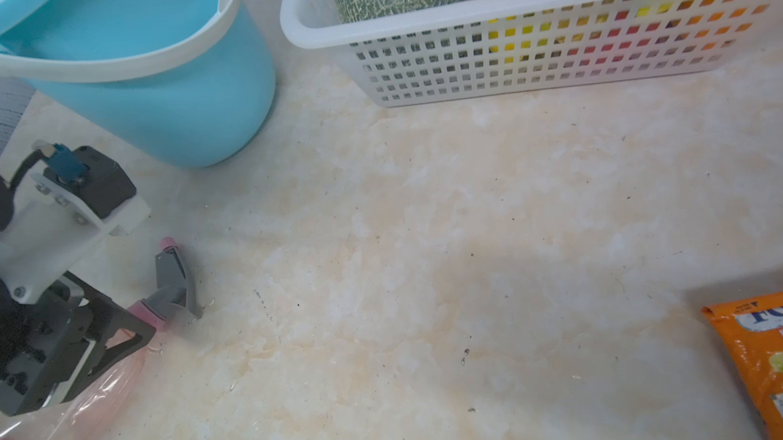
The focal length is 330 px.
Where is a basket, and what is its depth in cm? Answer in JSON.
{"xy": [662, 19], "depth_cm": 19.6}
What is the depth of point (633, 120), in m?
0.250
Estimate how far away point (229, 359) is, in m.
0.284
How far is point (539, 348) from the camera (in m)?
0.223
